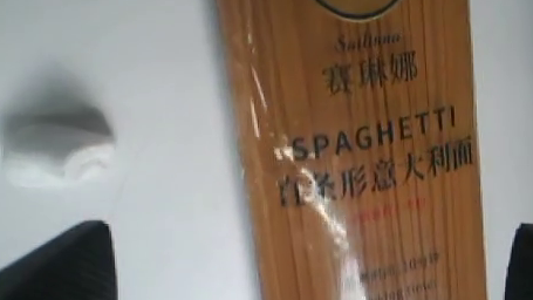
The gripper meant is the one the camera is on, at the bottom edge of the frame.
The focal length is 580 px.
Left or right of the gripper: the package at (359, 144)?
right

What's the along-axis gap between the gripper tips and the package at (359, 144), in cm? Just the number.
8.6

